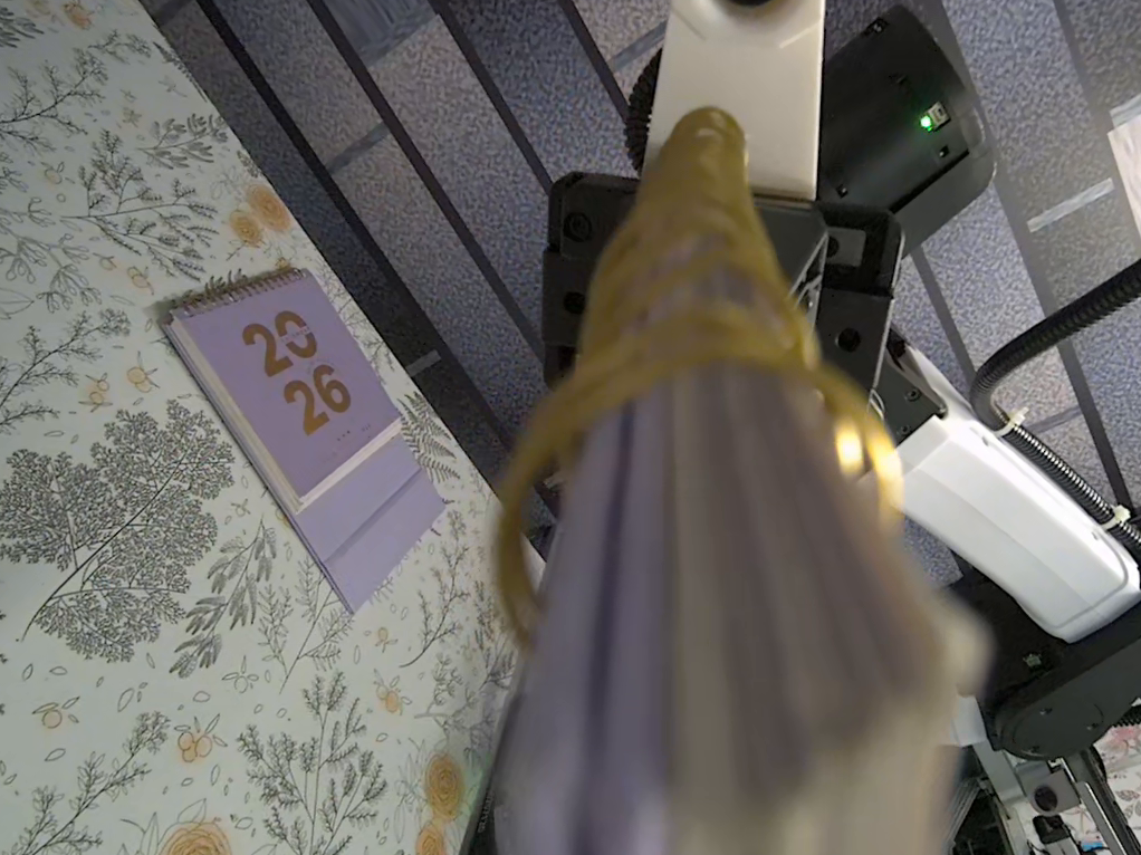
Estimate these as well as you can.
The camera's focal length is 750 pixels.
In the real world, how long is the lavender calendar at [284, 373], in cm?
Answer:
approximately 21.8 cm
